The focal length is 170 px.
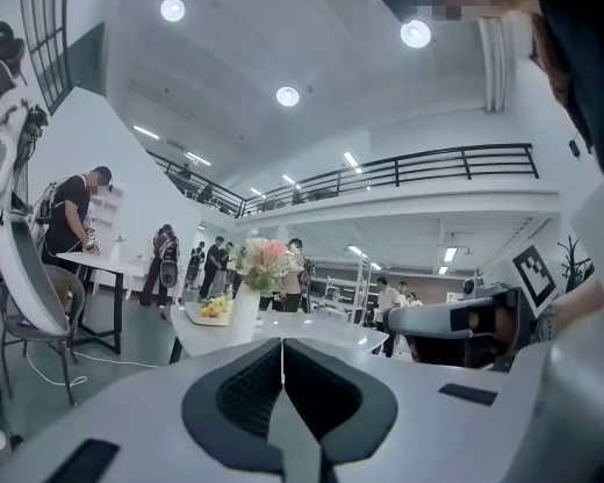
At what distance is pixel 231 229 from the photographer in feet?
16.866

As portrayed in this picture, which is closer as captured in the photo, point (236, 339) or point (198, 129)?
point (236, 339)

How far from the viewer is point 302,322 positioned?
1.001 metres

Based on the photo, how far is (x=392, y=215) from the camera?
2766mm

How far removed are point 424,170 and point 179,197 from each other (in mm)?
4580

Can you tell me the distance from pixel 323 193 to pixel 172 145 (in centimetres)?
583.7

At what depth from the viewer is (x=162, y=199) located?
264.7 cm

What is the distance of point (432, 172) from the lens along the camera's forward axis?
266.3cm

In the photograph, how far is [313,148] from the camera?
16.095ft

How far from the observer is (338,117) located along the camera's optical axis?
3904mm

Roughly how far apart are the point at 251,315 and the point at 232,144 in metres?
6.327

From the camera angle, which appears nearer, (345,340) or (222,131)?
(345,340)

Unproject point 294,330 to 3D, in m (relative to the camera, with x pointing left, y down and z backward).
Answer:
(0.029, 0.419, -0.765)

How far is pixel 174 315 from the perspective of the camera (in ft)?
1.699

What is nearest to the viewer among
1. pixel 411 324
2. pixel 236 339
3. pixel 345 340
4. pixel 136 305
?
pixel 411 324

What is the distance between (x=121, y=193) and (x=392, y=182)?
468.9cm

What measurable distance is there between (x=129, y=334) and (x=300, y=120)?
214.92 inches

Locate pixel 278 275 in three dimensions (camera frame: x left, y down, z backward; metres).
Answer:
(0.058, 0.085, -0.422)

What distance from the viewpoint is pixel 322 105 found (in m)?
3.682

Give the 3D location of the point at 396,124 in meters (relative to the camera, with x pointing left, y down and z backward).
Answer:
(-2.230, -2.701, -3.525)

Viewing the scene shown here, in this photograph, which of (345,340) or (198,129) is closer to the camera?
(345,340)

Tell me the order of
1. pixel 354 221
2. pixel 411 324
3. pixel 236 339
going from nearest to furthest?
1. pixel 411 324
2. pixel 236 339
3. pixel 354 221

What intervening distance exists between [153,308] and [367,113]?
19.434 ft
